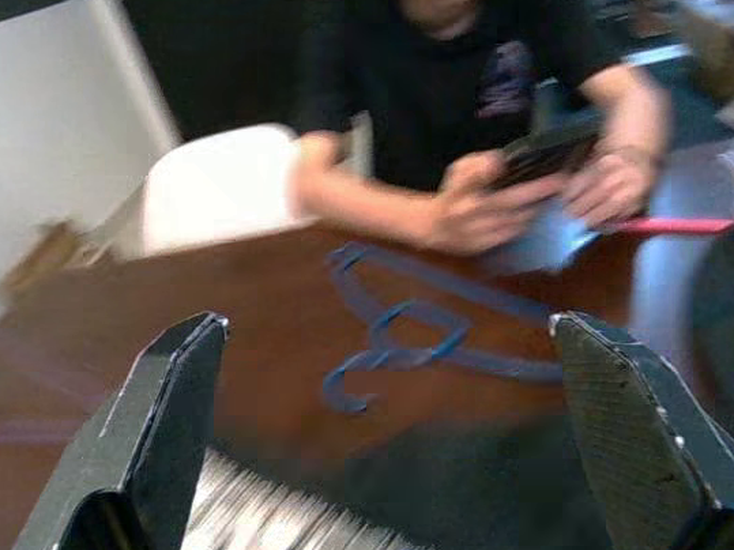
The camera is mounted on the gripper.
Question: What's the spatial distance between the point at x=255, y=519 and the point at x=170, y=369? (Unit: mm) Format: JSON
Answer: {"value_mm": 204}

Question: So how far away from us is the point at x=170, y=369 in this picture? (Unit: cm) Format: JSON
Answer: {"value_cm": 8.4}

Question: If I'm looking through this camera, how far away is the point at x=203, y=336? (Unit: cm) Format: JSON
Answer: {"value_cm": 9.7}

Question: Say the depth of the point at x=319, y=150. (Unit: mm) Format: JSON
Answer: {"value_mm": 756}

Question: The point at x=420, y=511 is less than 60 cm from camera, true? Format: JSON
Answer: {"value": true}

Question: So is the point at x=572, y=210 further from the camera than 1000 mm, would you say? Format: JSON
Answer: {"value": false}

